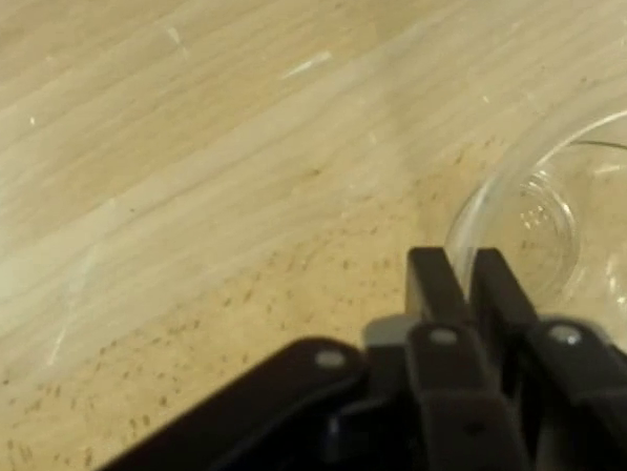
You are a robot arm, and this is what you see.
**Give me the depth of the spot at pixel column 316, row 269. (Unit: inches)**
10.6 in

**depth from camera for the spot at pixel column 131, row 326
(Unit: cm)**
27.3 cm

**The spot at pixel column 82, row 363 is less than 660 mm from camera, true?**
Yes

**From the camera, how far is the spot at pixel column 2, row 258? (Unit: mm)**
274 mm

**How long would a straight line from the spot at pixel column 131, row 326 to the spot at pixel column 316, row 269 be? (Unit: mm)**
68 mm

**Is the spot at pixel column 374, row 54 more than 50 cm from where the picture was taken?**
No

